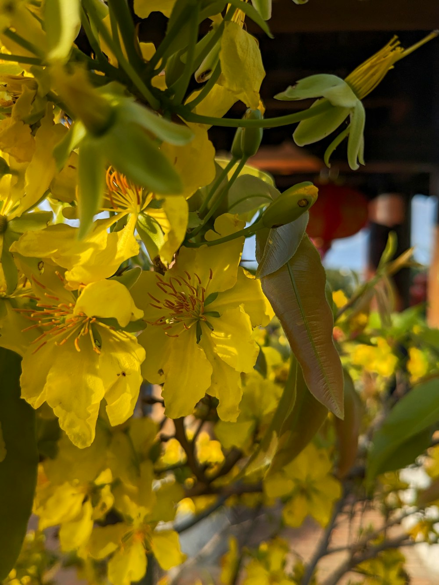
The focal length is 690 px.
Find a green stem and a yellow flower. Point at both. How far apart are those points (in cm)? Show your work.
Green stem: at (254, 122), depth ≈ 13.7 cm
Yellow flower: at (201, 325), depth ≈ 15.6 cm
Difference in the image plane ≈ 4.2 cm
Depth difference = 15.6 - 13.7 = 1.9 cm
Straight-line distance = √(difference in the image plane² + depth difference²) = √(4.2² + 1.9²) = 4.6 cm
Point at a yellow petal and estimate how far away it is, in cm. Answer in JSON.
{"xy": [75, 392], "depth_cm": 14.2}
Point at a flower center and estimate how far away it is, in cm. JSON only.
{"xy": [61, 321], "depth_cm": 15.1}
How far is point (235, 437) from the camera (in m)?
0.222
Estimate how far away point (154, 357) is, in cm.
15.1
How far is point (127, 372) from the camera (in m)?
0.143
